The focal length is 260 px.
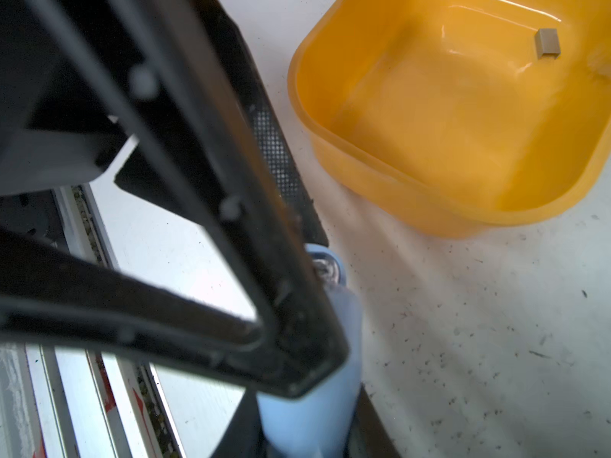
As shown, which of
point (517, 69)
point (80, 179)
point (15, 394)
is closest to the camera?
point (80, 179)

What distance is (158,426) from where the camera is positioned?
16.7 centimetres

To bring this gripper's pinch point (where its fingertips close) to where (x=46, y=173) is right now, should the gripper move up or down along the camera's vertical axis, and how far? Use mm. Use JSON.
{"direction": "up", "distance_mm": 63}

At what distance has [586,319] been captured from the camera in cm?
15.4

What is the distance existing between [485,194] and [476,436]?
0.453 feet

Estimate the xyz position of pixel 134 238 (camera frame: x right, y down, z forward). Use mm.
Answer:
(-137, 7, 206)

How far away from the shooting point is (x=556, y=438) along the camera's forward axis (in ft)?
0.459

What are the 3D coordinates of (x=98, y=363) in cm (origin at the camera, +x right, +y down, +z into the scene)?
(-14.4, 8.7, 18.0)

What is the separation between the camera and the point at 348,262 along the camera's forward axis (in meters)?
0.180

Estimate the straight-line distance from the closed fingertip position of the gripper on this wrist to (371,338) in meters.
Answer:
0.083

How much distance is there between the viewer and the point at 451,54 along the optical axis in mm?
220

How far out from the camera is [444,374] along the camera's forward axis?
15.4 cm

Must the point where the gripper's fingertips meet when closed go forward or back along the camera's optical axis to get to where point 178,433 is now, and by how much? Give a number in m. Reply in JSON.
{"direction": "forward", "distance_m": 0.067}

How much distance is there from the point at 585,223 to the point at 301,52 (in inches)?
8.26

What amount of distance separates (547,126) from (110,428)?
350 mm

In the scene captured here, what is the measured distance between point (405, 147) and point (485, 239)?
0.082 m

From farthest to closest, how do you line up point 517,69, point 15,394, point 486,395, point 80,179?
1. point 517,69
2. point 15,394
3. point 486,395
4. point 80,179

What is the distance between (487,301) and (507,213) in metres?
0.076

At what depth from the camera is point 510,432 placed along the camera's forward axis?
0.143 metres

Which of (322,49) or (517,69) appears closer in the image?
(322,49)

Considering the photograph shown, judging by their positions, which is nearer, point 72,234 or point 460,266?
point 460,266

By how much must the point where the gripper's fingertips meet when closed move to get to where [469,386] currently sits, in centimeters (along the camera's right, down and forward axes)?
(9.7, 3.6, 5.6)

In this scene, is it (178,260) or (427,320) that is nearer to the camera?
(427,320)

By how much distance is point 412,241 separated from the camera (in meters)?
0.179

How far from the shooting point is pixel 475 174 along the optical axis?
186 millimetres

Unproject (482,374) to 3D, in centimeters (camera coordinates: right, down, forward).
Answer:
(10.3, 7.9, 15.2)

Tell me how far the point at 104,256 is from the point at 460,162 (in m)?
0.284
